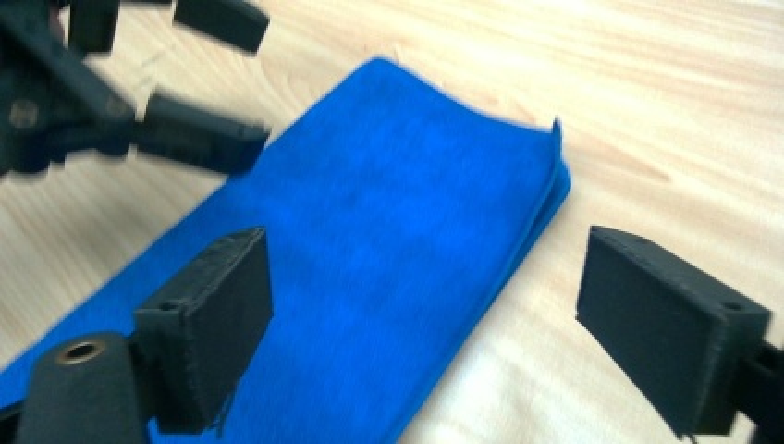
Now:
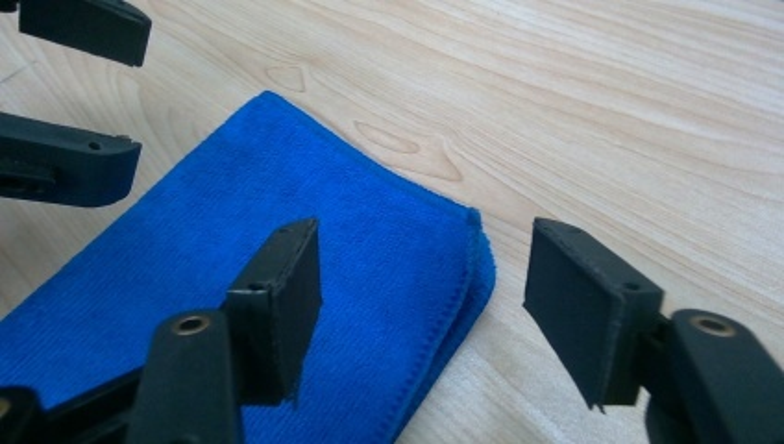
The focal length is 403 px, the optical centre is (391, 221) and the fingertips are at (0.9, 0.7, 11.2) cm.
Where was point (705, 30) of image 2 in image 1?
[730, 13]
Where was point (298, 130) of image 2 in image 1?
[400, 87]
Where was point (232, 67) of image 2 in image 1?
[336, 47]
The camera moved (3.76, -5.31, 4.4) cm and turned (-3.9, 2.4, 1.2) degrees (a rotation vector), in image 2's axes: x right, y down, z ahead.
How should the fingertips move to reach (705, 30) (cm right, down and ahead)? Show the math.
Match in image 1: (730, 13)
Lens distortion: small
With the camera's turn undone = (730, 13) rotated by (3.9, -2.4, -1.2) degrees = (710, -22)
Shift in y = -22 - 30 = -52 px
Pixels from centre = -22 - 221 = -243 px
Depth = (focal length × move down - pixels from centre × move ahead) / shift = (403 × (-5.31) - (-243) × 4.4) / (-52) = (-2139.93 - (-1069.2)) / (-52) = -1070.73 / (-52) = 20.6 cm
Right of the camera ≈ 16.2 cm
Down from the camera ≈ -9.9 cm
From the fingertips = (right, down, depth) - fingertips = (16.2, -9.9, 20.6) - (0.9, 0.7, 11.2) = (15.3, -10.6, 9.4) cm
Between the fingers? no
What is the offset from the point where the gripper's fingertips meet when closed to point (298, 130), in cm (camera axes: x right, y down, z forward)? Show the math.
Match in image 1: (400, 87)
Lens distortion: small
With the camera's turn undone = (400, 87) rotated by (3.9, -2.4, -1.2) degrees = (380, 56)
Shift in x = 380 - 298 = 82 px
Pixels from centre = 380 - 391 = -11 px
Depth = (focal length × move right - pixels from centre × move ahead) / shift = (403 × 3.76 - (-11) × 4.4) / 82 = (1515.28 - (-48.4)) / 82 = 1563.68 / 82 = 19.1 cm
Right of the camera = (x - centre x) × depth / focal length = (298 - 391) × 19.1 / 403 = -4.4 cm
Down from the camera = (y - centre y) × depth / focal length = (130 - 221) × 19.1 / 403 = -4.3 cm
From the fingertips = (right, down, depth) - fingertips = (-4.4, -4.3, 19.1) - (0.9, 0.7, 11.2) = (-5.3, -5.0, 7.9) cm
Between the fingers? no
